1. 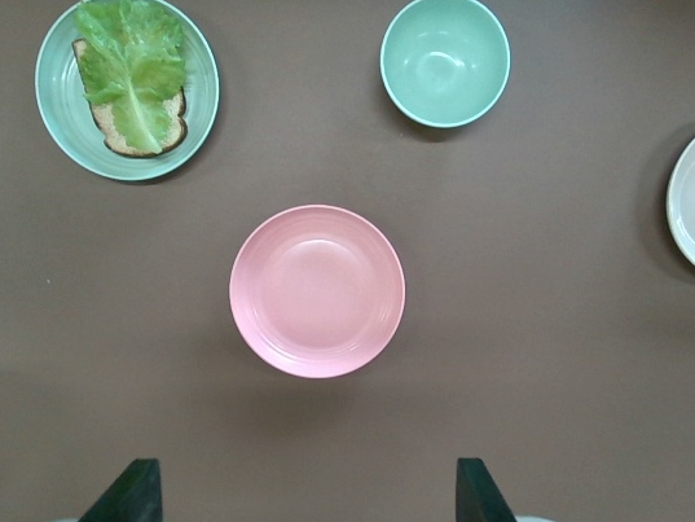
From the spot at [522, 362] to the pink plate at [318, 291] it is 0.260 m.
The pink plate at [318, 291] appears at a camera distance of 0.591 m.
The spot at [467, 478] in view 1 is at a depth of 0.133 m.
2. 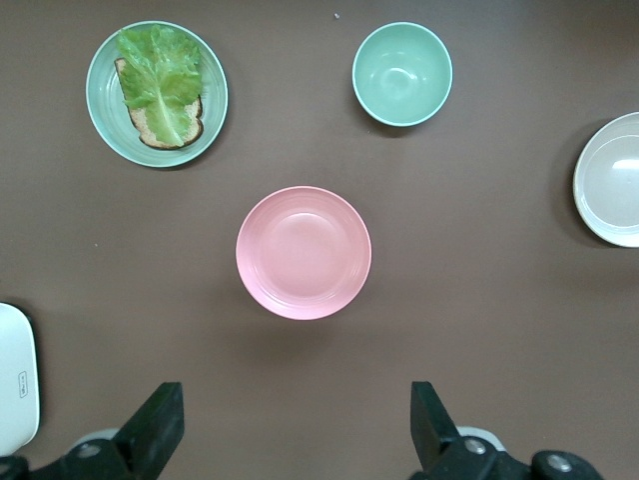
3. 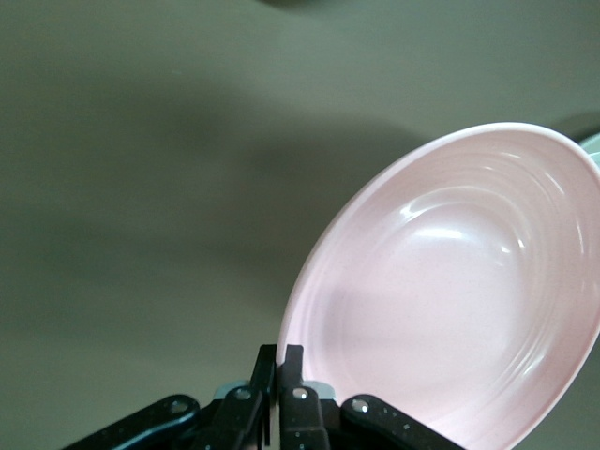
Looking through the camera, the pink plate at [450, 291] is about 0.182 m away.
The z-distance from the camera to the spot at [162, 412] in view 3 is 0.106 m.
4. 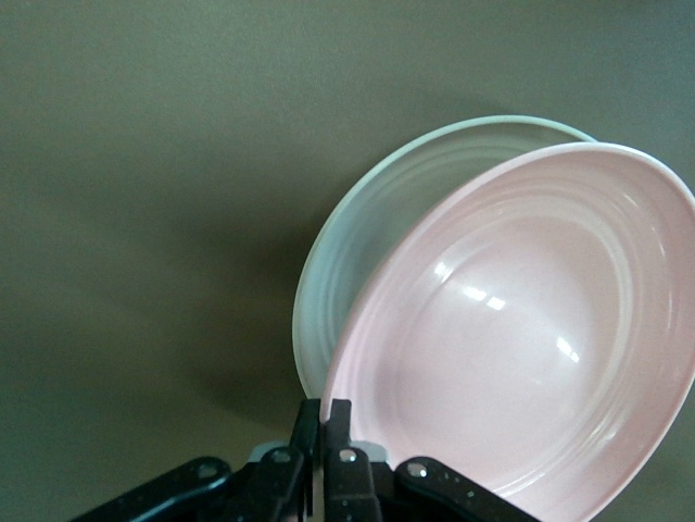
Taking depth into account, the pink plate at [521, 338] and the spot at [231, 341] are 0.140 m apart.
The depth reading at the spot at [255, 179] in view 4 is 0.196 m.
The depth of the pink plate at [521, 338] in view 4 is 0.173 m.
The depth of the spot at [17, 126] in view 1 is 0.573 m.
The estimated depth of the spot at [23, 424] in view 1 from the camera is 0.599 m.
